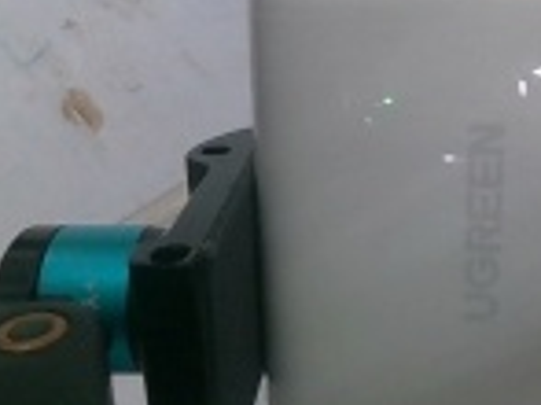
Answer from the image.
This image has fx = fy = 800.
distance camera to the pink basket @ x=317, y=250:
Not in view
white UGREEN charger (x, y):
x=483, y=204
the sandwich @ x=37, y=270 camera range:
Not in frame
